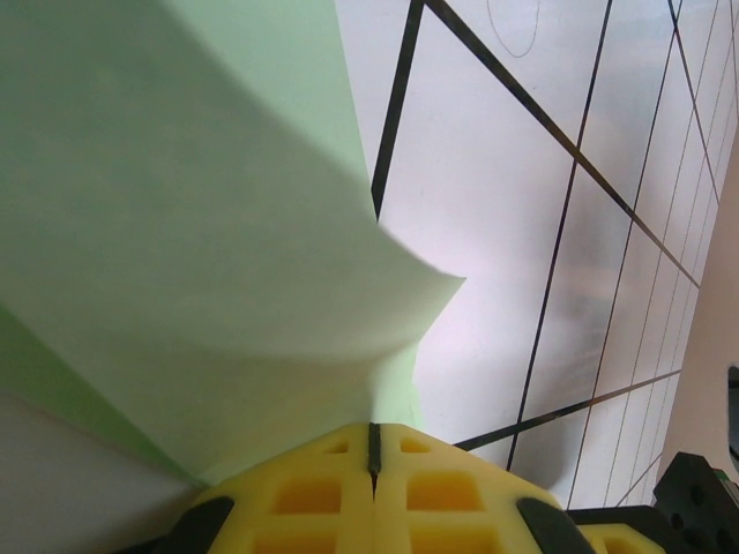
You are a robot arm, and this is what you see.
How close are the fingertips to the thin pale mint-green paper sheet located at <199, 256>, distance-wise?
Looks like 5.4 cm.
